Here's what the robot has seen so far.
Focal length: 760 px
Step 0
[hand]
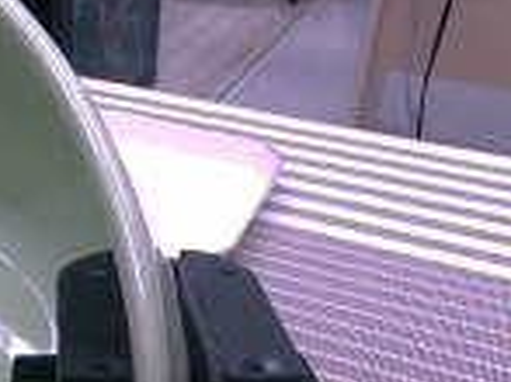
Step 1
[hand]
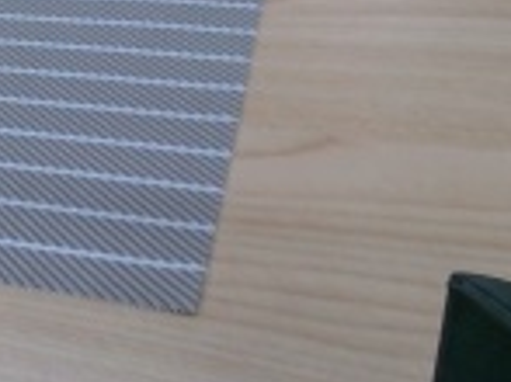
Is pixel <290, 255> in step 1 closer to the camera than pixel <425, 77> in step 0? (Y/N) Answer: Y
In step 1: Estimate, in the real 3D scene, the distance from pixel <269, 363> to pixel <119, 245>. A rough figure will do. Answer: around 5 centimetres
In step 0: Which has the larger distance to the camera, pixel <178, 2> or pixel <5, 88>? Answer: pixel <178, 2>
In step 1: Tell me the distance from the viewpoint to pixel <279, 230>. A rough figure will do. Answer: around 19 centimetres
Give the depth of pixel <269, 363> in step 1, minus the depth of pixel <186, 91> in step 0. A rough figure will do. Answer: -211 centimetres
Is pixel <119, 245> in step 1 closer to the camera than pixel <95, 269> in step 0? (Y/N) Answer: N
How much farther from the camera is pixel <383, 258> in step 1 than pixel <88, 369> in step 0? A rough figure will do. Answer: 11 centimetres
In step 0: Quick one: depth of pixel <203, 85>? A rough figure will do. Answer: around 233 centimetres
